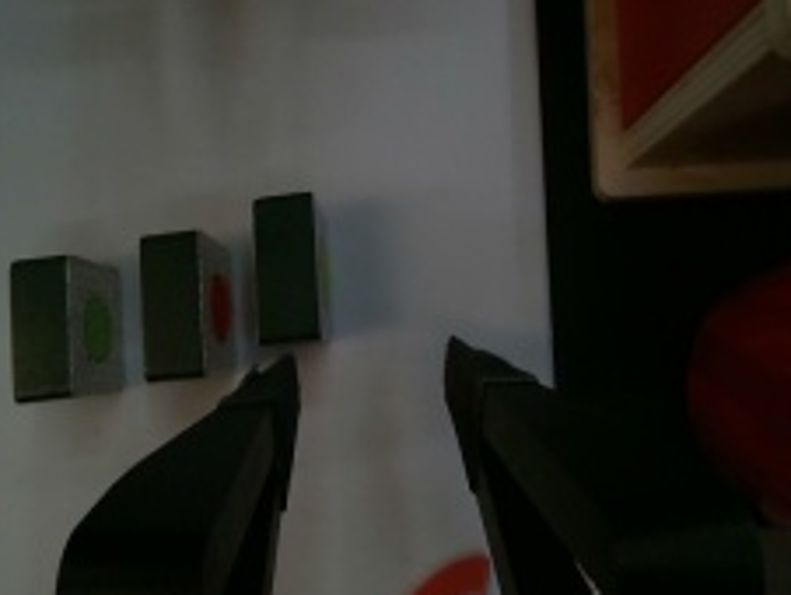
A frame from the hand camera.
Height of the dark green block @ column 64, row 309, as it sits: 3 centimetres.
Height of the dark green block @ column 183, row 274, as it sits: 3 centimetres.
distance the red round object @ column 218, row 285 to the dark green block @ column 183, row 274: 2 centimetres.
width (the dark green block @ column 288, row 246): 2 centimetres.
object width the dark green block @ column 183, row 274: 3 centimetres.
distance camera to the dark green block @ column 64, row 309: 18 centimetres.
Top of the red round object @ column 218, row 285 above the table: 2 centimetres.
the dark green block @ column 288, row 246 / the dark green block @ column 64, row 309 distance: 8 centimetres.
